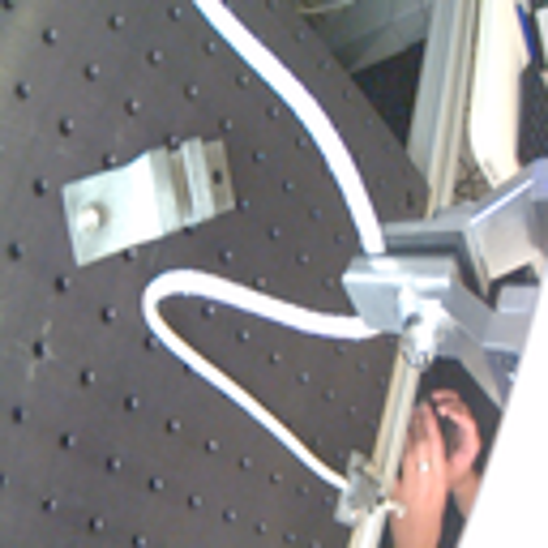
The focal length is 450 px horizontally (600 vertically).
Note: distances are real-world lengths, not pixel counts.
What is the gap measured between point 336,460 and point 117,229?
183 mm

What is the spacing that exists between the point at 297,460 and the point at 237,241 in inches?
4.28

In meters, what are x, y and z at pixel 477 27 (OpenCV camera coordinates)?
(0.250, -0.222, 0.475)

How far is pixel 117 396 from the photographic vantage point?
0.20m

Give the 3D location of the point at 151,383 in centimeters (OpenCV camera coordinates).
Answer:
(-5.9, 4.1, 21.6)

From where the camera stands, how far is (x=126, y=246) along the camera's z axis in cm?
20.7

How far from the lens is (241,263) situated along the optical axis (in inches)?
9.80

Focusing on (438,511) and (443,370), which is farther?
(443,370)

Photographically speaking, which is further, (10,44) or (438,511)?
(438,511)

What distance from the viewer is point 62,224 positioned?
191 mm

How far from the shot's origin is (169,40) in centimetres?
22.4

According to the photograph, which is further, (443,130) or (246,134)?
(443,130)

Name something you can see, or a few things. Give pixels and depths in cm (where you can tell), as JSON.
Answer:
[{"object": "fixture", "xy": [139, 194], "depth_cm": 20.5}, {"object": "cable", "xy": [241, 301]}]

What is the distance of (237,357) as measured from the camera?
0.807 ft

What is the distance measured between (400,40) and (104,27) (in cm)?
66.0

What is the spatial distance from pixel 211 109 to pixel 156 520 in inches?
6.58

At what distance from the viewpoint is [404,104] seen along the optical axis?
83.8 cm

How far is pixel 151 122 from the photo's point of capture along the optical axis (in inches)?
8.58
